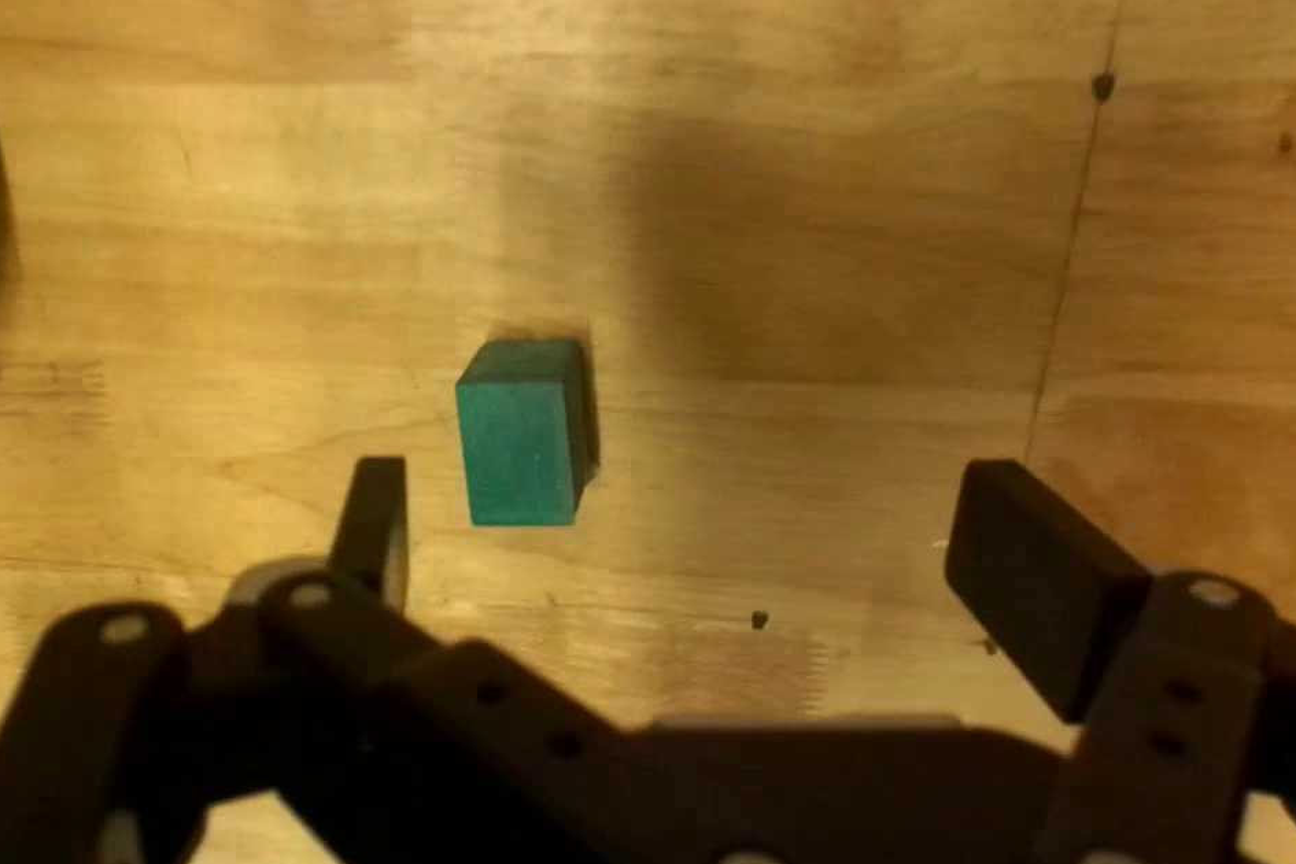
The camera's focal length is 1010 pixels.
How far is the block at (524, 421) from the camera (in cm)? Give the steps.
Actual size ≈ 5.0 cm
Edges: (524, 340), (524, 524)
Apparent size = 524 − 340 = 184 px
Depth = focal length × actual size ÷ apparent size = 1010 × 5.0 ÷ 184 = 27.4 cm
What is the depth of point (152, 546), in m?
0.326
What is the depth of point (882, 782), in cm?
8.8
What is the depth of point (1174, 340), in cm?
25.3
